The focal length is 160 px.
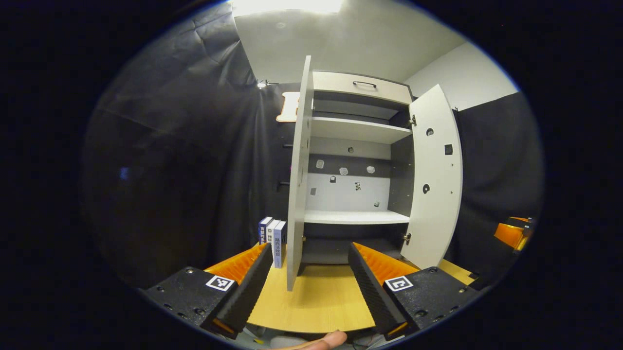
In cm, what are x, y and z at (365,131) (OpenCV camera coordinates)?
(26.4, -24.5, 69.0)

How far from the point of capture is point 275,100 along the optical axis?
1.05 m

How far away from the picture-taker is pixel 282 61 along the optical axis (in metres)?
1.42

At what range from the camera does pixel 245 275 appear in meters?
0.08

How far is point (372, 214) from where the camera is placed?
0.72 metres

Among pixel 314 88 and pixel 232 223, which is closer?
pixel 314 88

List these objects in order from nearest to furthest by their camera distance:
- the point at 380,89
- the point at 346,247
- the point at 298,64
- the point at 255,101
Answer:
the point at 380,89 → the point at 346,247 → the point at 255,101 → the point at 298,64

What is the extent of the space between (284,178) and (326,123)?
54.3 centimetres

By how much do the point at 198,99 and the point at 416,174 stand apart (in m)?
1.00

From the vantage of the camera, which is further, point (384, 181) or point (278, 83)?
point (278, 83)

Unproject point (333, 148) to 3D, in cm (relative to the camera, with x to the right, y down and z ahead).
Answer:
(12.9, -18.2, 86.5)

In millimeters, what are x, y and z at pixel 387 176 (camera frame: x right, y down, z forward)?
(451, -3, 845)

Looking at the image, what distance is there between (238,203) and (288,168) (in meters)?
0.42

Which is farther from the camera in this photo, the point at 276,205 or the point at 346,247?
the point at 276,205

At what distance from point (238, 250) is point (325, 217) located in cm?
64.3

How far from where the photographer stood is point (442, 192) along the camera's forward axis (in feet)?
1.26

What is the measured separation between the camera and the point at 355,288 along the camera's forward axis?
0.49 metres

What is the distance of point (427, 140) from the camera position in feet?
1.52

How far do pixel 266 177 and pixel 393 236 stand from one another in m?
0.89

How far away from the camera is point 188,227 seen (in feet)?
1.54

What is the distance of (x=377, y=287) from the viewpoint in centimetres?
6.5

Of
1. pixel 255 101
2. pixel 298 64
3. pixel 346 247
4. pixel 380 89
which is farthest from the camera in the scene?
pixel 298 64

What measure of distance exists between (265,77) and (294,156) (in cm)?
128.7
